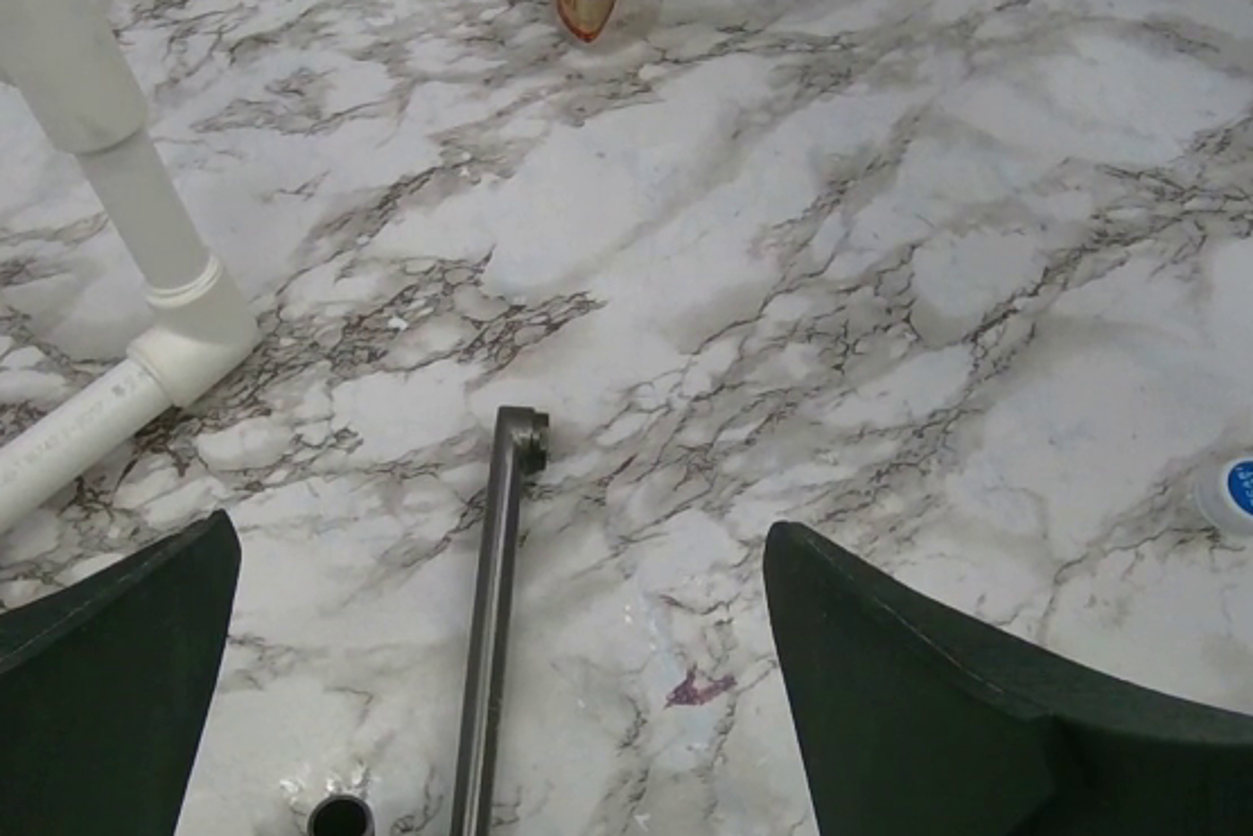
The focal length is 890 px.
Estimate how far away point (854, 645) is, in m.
0.109
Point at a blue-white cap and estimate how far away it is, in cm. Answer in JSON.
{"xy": [1218, 486], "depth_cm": 35.5}
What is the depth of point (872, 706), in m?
0.104
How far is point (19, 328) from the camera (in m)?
0.391
